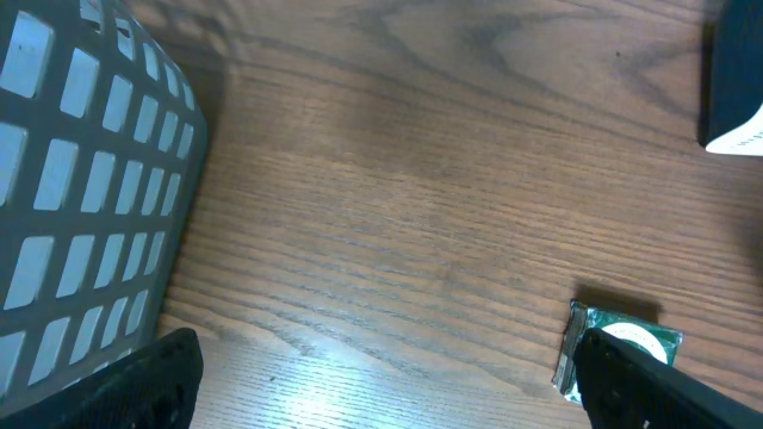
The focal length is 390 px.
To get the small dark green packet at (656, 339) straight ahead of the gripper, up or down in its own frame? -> down
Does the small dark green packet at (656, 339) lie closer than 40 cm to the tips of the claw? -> yes
